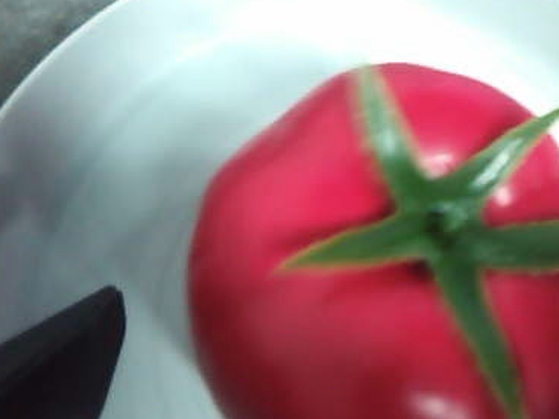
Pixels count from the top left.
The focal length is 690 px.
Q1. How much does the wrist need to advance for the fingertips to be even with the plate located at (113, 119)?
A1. 0.049 meters.

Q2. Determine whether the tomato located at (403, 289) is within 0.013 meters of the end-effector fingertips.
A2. No.

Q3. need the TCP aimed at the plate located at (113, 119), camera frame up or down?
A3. Up.

